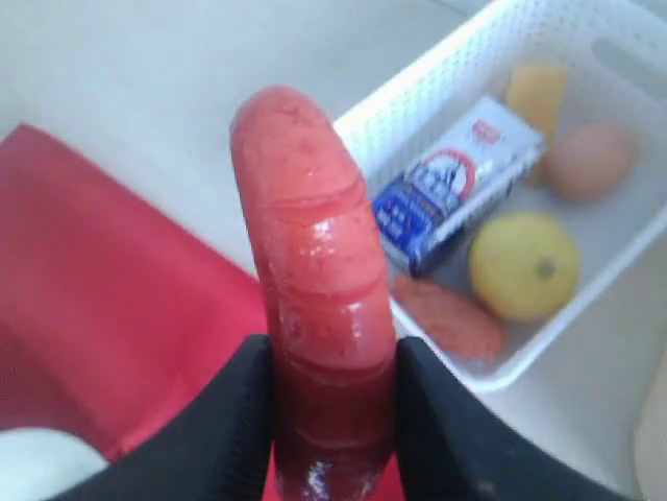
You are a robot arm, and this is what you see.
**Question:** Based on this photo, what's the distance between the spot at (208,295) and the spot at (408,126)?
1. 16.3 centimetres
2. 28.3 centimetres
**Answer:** 1. 16.3 centimetres

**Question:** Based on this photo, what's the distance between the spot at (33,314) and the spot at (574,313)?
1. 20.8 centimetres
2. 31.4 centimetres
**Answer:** 2. 31.4 centimetres

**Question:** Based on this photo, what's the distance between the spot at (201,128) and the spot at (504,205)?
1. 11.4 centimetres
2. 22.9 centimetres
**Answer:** 2. 22.9 centimetres

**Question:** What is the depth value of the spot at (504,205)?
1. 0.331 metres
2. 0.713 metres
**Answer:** 1. 0.331 metres

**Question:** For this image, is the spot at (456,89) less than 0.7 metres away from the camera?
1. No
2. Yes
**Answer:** 2. Yes

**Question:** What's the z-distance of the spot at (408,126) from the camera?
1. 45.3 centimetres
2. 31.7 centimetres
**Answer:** 2. 31.7 centimetres

